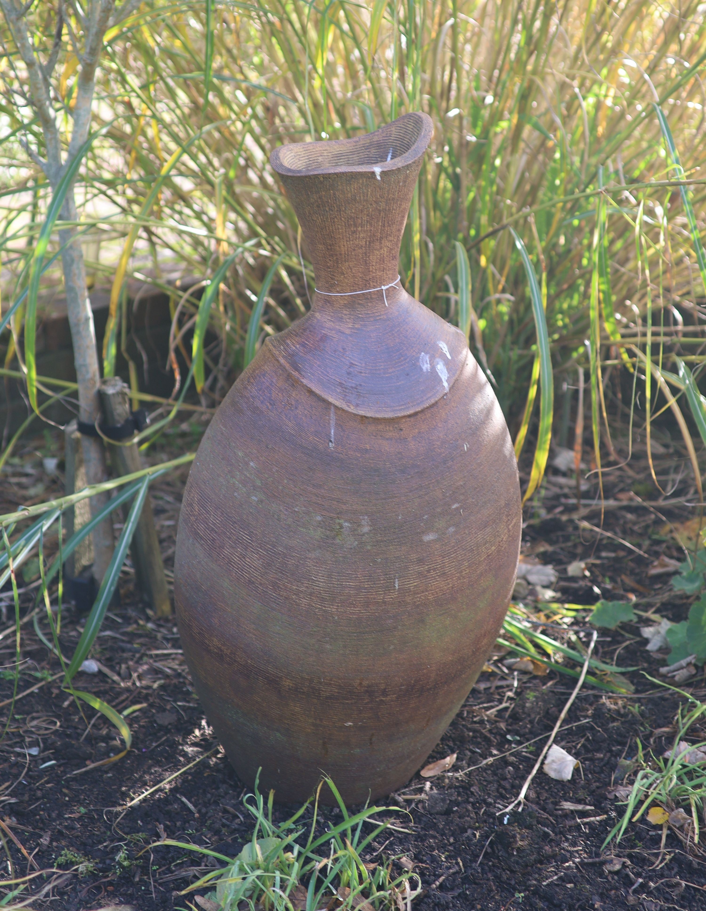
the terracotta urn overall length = 0.8 m
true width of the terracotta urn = 0.4 m
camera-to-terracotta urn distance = 1.4 m
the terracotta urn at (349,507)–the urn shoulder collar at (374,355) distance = 0.2 m
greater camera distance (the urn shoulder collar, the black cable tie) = The black cable tie
